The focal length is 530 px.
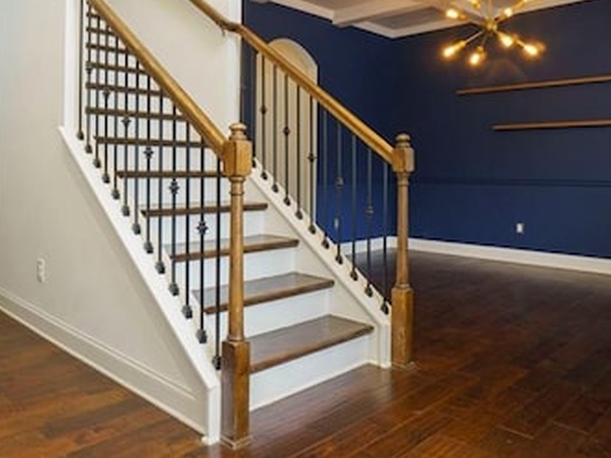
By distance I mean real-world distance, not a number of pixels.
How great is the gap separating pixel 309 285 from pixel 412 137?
15.3 ft

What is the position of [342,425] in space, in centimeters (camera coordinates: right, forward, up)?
(12, 227, -77)

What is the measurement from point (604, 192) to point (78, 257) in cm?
528

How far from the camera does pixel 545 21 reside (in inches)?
241

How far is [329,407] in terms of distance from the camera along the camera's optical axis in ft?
7.96

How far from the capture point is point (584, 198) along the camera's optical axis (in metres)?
6.05

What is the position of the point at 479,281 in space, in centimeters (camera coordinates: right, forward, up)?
(152, 530, -45)

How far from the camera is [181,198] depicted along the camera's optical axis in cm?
332

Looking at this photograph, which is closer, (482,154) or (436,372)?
(436,372)

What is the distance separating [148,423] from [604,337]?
2923 millimetres

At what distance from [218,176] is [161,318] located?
2.14 ft

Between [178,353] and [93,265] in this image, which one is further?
[93,265]

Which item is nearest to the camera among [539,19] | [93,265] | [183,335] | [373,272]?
[183,335]

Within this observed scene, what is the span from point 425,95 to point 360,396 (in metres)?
5.28

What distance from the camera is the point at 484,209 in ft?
22.0

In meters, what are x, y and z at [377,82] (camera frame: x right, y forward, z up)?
(0.90, 7.10, 1.94)

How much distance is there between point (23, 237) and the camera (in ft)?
10.4

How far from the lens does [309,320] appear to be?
2.98 m

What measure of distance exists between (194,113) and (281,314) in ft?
4.00

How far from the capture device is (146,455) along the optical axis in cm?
191

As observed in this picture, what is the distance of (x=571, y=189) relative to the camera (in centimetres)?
612

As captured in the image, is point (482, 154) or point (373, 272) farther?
point (482, 154)

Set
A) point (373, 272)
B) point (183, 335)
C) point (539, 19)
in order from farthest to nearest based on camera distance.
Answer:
point (539, 19) → point (373, 272) → point (183, 335)
